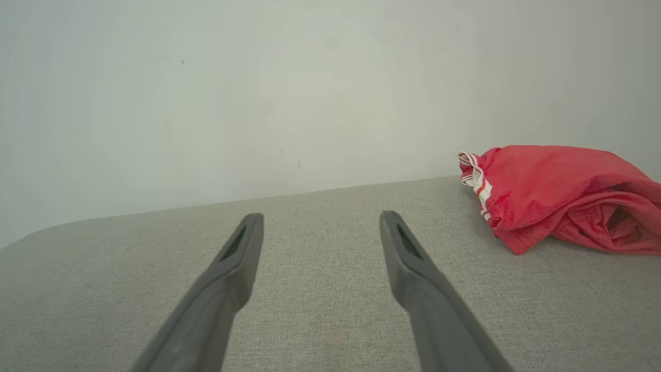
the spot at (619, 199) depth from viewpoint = 23.8 centimeters.
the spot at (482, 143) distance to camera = 58.9 centimeters.
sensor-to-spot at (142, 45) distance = 56.6 centimeters.
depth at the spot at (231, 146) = 64.5 centimeters.
